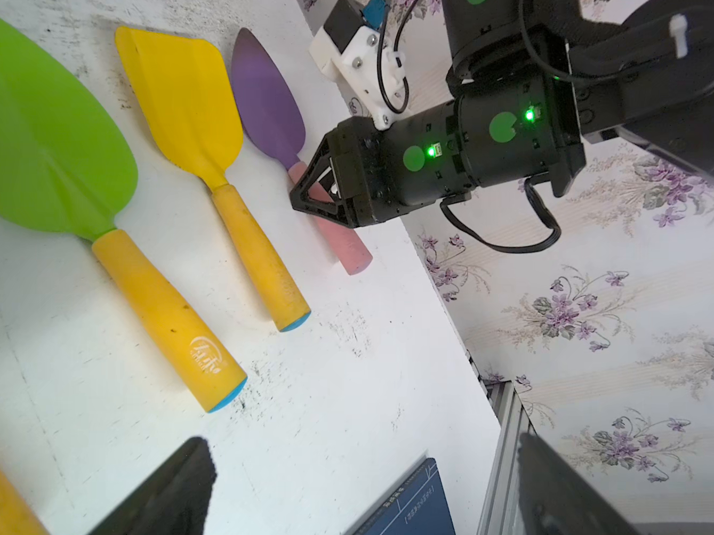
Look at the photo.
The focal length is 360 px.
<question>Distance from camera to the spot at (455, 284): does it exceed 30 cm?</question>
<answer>Yep.</answer>
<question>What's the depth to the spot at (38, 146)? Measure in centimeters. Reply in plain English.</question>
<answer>From the lens, the spot at (38, 146) is about 18.5 cm away.</answer>
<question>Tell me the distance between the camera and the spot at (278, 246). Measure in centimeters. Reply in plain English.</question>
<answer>From the lens, the spot at (278, 246) is about 29.2 cm away.</answer>
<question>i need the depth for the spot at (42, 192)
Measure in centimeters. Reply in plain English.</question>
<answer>The spot at (42, 192) appears at a camera distance of 18.4 cm.</answer>
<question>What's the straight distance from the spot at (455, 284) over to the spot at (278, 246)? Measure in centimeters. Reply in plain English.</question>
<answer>From the spot at (455, 284) to the spot at (278, 246) it is 33.5 cm.</answer>
